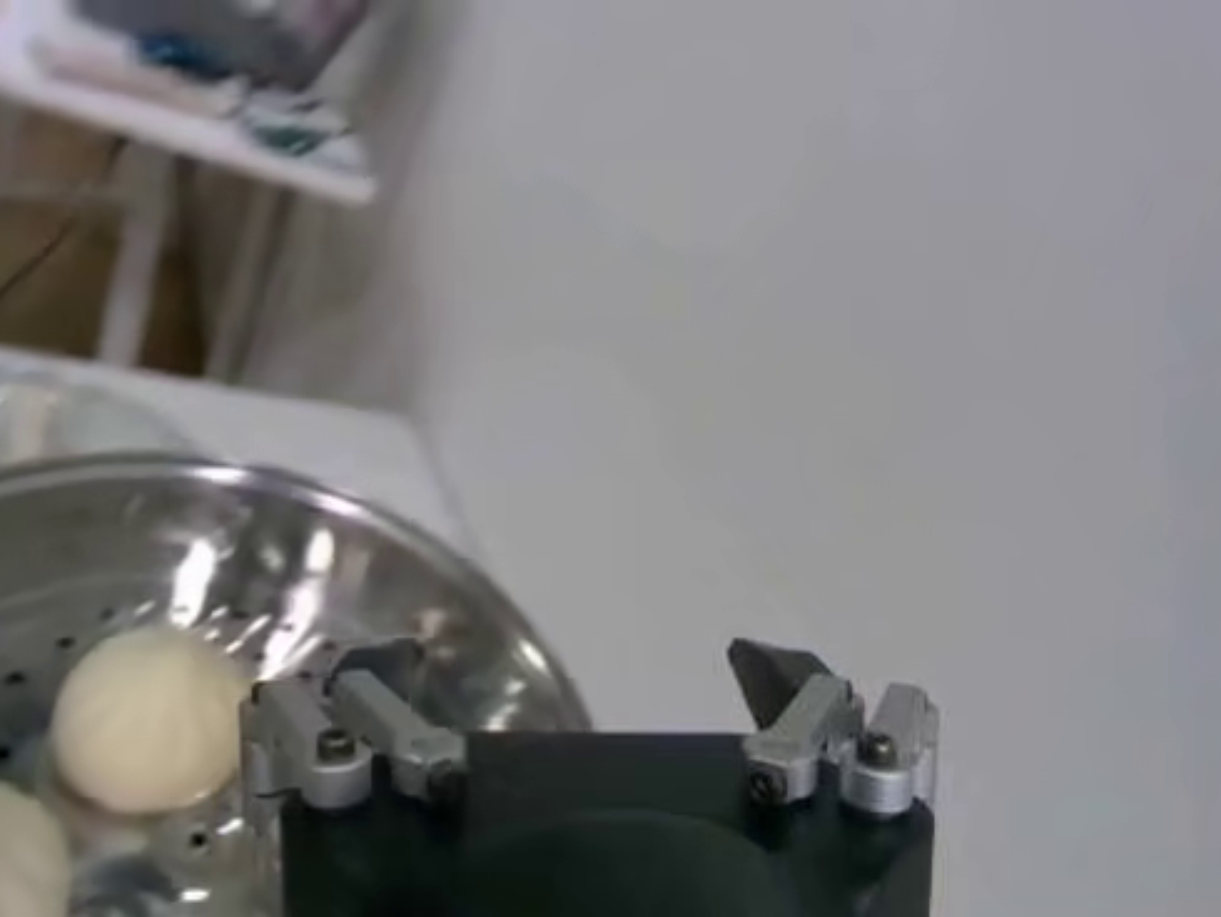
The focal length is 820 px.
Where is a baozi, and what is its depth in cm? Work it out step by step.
Pixel: (150, 696)
Endpoints: (135, 814), (159, 626)
Size in the image = √((159 - 135)² + (814 - 626)²) = 190 px
Actual size ≈ 7.0 cm
Depth = focal length × actual size / size in the image = 820 × 7.0 / 190 = 30.2 cm
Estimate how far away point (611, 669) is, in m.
0.603
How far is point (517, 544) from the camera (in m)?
0.737
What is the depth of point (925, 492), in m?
0.409
